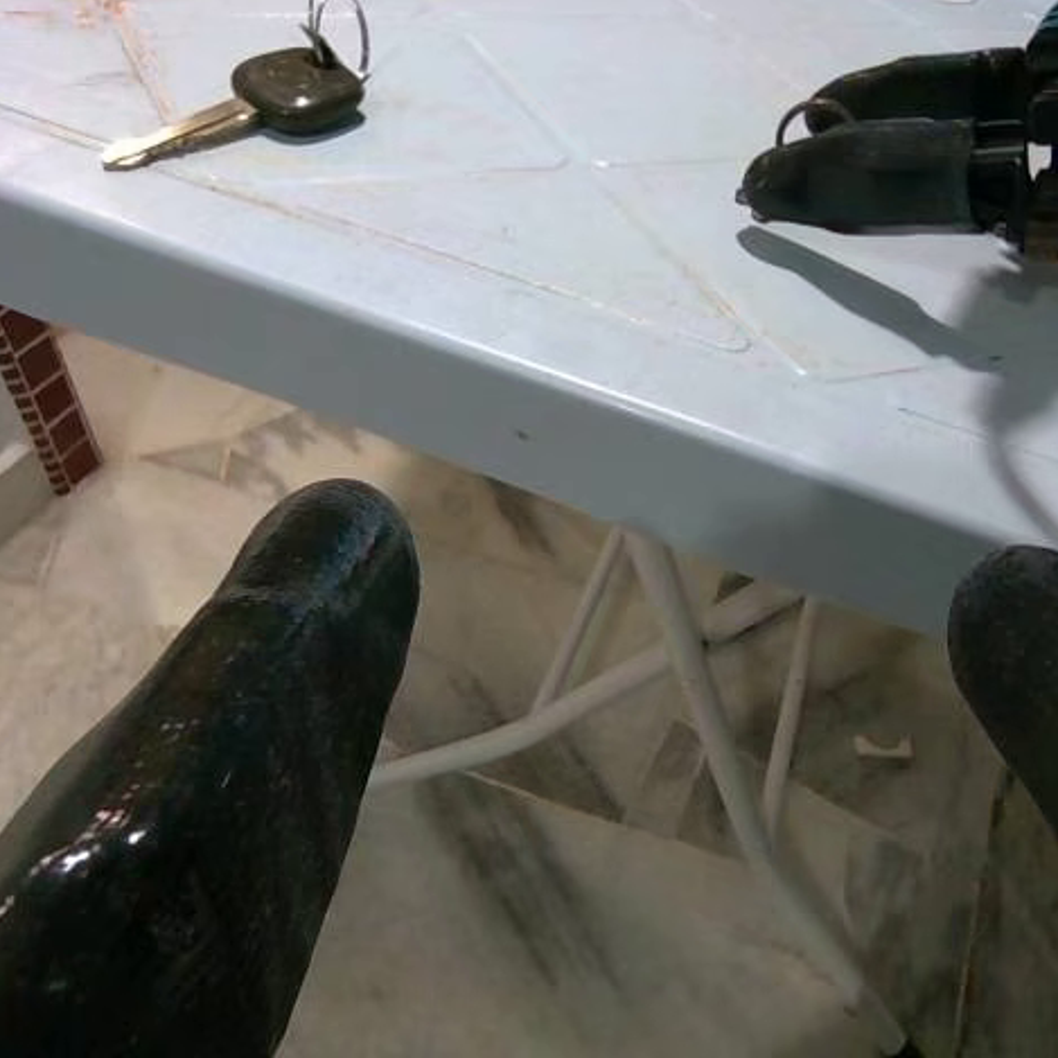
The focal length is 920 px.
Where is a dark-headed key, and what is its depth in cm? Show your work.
Location: (298, 93)
Endpoints: (102, 154), (354, 74)
Apparent size = sqrt((354 - 102)^2 + (154 - 74)^2) = 264 px
Actual size ≈ 7.5 cm
Depth = focal length * actual size / apparent size = 920 * 7.5 / 264 = 26.1 cm
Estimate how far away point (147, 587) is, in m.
0.99
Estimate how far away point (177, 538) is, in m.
1.04
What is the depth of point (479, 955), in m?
0.83
